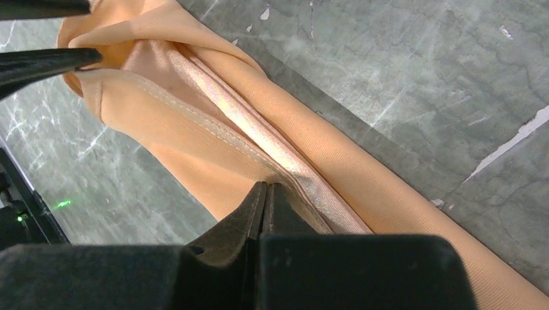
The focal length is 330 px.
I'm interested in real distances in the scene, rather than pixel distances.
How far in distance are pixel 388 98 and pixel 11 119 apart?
0.401 meters

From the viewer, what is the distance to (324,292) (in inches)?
1.20

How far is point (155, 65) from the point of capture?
156mm

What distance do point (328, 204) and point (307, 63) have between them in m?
0.057

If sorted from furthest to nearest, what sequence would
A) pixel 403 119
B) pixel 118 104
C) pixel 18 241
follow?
pixel 18 241 → pixel 118 104 → pixel 403 119

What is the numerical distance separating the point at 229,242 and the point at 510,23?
10.0 cm

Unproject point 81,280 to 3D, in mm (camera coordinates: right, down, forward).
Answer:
(-19, 12, 32)

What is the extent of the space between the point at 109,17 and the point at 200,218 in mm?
120

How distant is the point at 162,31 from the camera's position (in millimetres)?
145

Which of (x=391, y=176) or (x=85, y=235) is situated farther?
(x=85, y=235)

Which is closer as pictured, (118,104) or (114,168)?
(118,104)

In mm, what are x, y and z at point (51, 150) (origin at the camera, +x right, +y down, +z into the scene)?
(-210, -4, 312)

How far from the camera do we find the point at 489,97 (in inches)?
3.92

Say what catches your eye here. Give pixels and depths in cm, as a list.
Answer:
- napkin (182, 118): 15.2 cm

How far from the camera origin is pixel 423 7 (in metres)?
0.104

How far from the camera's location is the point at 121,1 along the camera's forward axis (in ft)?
0.521

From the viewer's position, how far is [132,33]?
14.8 centimetres

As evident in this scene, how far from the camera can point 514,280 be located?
0.344 ft
